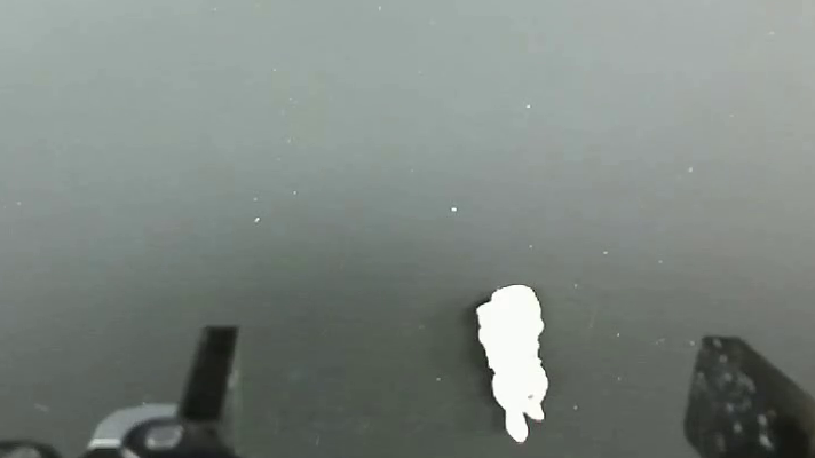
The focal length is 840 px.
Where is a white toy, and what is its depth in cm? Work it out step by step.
Location: (515, 355)
Opposite edges: (508, 286), (518, 441)
Span in the image = sqrt((518 - 508)**2 + (441 - 286)**2) = 155 px
True span ~ 10.1 cm
Depth = focal length * true span / span in the image = 840 * 10.1 / 155 = 54.7 cm
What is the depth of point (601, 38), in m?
0.485
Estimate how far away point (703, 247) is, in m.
0.526
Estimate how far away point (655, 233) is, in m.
0.522
